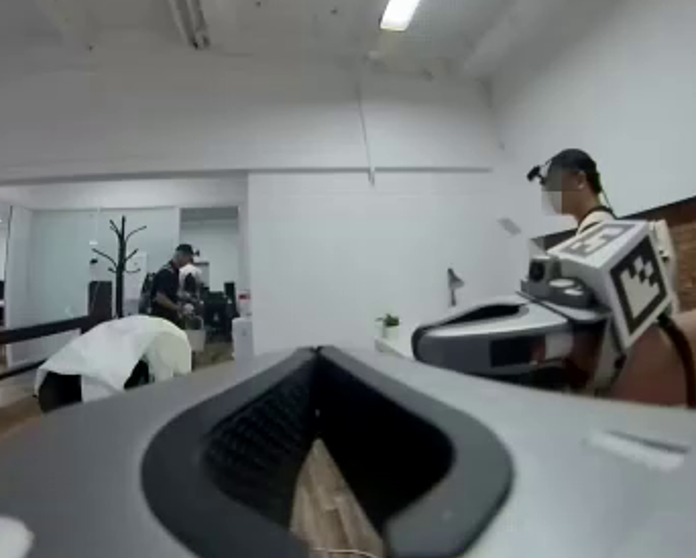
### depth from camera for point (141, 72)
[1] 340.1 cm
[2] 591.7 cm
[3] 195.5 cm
[3] 195.5 cm

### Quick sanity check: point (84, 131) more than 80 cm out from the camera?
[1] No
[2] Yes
[2] Yes

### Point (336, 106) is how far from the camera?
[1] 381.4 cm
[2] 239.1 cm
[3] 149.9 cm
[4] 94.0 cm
[2] 239.1 cm

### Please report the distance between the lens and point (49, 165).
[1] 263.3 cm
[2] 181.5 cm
[2] 181.5 cm

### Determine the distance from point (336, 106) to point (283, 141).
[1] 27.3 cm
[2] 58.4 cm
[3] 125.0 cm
[2] 58.4 cm

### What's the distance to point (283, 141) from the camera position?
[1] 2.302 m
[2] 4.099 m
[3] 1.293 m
[1] 2.302 m

